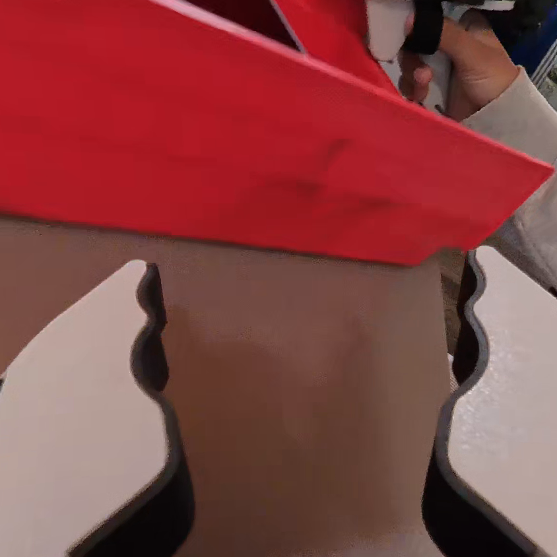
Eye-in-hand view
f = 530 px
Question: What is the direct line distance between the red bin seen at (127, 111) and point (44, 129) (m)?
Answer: 0.025m

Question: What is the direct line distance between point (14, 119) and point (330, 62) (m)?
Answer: 0.298m

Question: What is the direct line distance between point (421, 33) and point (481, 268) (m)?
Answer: 0.329m

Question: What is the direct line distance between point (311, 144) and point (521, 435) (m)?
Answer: 0.154m

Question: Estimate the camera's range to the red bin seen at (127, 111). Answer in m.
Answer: 0.173m

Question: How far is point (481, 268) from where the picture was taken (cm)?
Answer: 11.4cm

